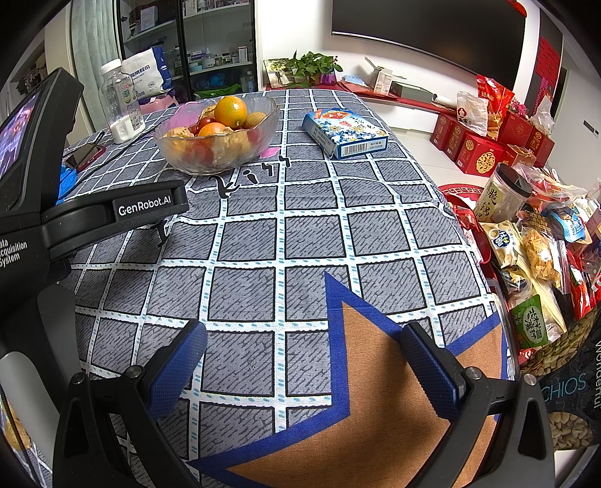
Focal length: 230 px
What depth would a depth sensor at the camera report for the surface at (436,252), in metres? About 0.130 m.
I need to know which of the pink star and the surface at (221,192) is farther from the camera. I can't find the pink star in this picture.
